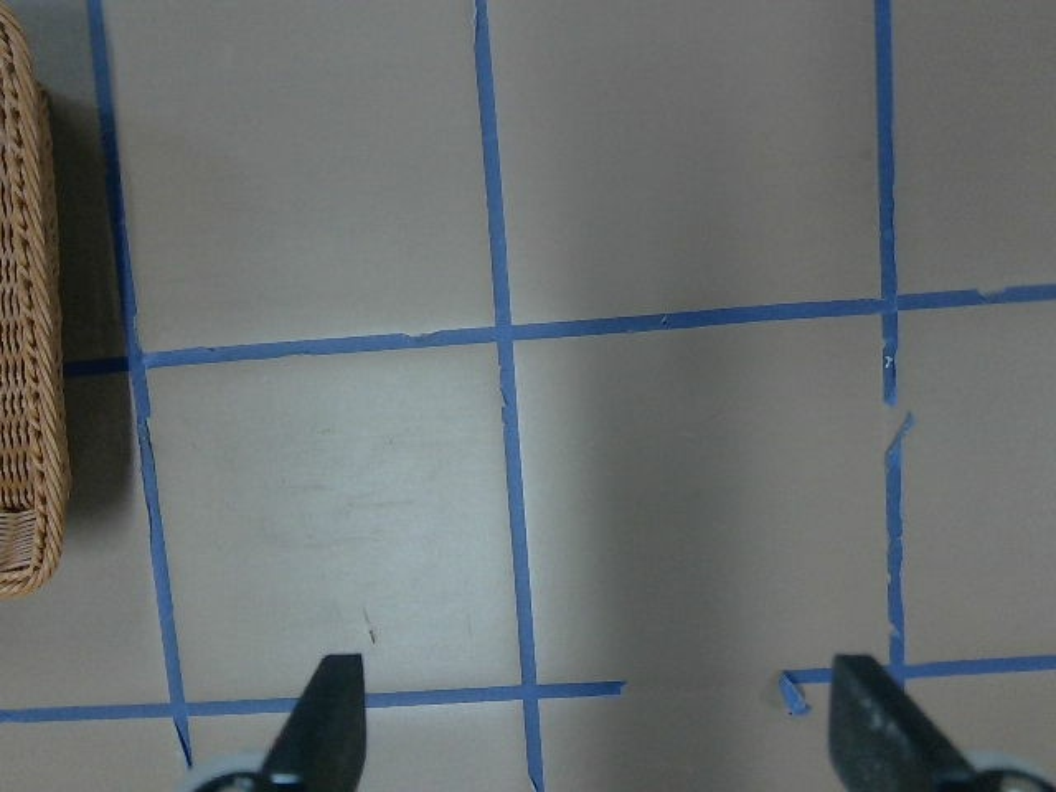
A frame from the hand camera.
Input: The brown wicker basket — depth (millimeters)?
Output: 440 mm
